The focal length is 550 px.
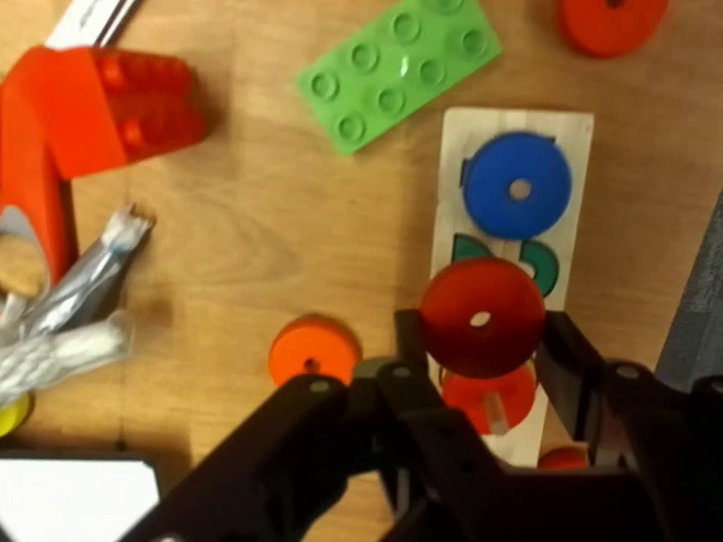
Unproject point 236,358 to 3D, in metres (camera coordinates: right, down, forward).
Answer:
(-0.054, 0.038, 0.244)

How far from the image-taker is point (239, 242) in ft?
0.746

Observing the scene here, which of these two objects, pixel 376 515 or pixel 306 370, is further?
pixel 376 515

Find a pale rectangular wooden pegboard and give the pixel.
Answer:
[575,139]

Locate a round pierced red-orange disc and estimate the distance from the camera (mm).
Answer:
(481,293), 157 mm

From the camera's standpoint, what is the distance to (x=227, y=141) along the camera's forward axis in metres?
0.215

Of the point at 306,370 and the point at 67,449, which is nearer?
the point at 306,370

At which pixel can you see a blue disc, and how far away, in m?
(494, 188), 0.195 m

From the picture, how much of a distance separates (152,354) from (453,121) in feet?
0.527

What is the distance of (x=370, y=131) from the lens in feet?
0.623

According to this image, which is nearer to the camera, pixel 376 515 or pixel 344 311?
pixel 344 311

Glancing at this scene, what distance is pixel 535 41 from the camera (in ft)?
0.649

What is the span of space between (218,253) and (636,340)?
0.180 meters

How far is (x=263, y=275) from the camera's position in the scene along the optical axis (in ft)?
0.759

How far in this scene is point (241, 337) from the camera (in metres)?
0.241

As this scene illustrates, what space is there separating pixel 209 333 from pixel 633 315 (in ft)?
0.591

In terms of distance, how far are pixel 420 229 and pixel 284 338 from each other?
7.2 centimetres

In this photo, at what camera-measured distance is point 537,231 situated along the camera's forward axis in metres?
0.199

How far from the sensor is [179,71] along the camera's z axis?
19.4 centimetres

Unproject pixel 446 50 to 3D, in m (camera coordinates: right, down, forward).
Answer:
(0.028, -0.073, 0.182)
